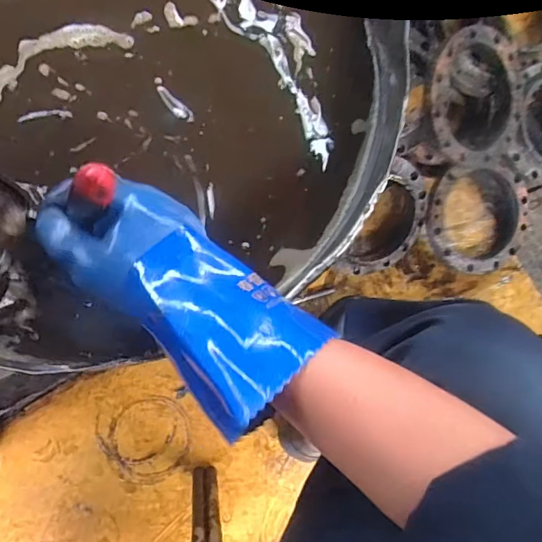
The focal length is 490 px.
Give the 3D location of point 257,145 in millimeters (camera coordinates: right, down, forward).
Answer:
(-13, -124, 480)

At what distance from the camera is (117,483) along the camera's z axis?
28.40 inches

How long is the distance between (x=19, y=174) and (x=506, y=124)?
73.5 centimetres

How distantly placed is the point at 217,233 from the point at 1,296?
19.2 cm

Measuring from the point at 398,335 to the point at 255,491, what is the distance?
496 mm

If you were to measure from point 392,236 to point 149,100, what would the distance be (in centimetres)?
50.6

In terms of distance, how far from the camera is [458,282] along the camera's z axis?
0.88 meters

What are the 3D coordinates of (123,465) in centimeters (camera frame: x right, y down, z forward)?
(-22.1, 29.0, 72.7)

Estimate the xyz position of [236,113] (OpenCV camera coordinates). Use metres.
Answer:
(-0.034, -0.155, 0.480)

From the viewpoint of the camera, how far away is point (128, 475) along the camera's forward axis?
2.380ft

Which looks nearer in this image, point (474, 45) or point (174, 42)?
point (174, 42)

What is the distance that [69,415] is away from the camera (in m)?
0.72

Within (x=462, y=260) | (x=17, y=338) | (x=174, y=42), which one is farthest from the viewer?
(x=462, y=260)

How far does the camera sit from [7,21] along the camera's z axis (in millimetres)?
449

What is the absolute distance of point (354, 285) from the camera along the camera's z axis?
2.754ft

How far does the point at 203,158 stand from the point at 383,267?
46.9 centimetres

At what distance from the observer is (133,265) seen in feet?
1.00

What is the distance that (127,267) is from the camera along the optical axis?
1.008 feet

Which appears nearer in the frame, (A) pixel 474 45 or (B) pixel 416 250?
(A) pixel 474 45

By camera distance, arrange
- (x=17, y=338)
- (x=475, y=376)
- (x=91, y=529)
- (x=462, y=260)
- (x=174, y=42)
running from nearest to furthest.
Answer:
(x=475, y=376) → (x=17, y=338) → (x=174, y=42) → (x=91, y=529) → (x=462, y=260)

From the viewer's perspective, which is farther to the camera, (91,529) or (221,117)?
(91,529)

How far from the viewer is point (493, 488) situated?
0.23 metres

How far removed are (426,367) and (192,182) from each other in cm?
26.9
